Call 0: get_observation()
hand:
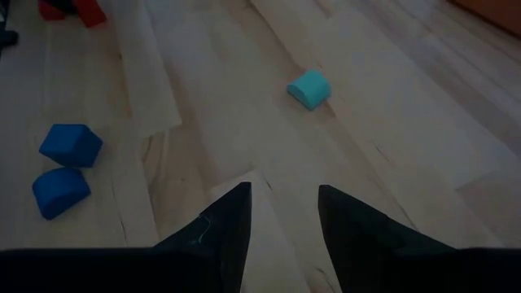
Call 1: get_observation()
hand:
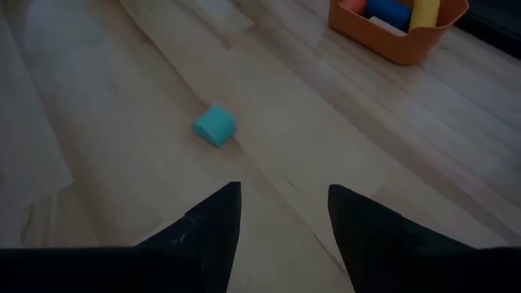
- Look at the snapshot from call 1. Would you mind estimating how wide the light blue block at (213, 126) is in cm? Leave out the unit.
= 3.5
